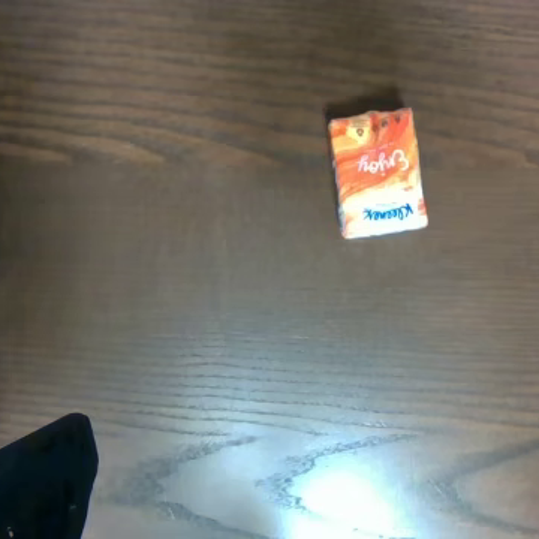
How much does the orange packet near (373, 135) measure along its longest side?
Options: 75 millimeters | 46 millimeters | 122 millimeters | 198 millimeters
75 millimeters
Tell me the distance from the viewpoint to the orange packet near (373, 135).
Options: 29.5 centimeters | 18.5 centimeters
29.5 centimeters
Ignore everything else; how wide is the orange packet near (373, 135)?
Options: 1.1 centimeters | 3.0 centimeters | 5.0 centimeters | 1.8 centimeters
5.0 centimeters
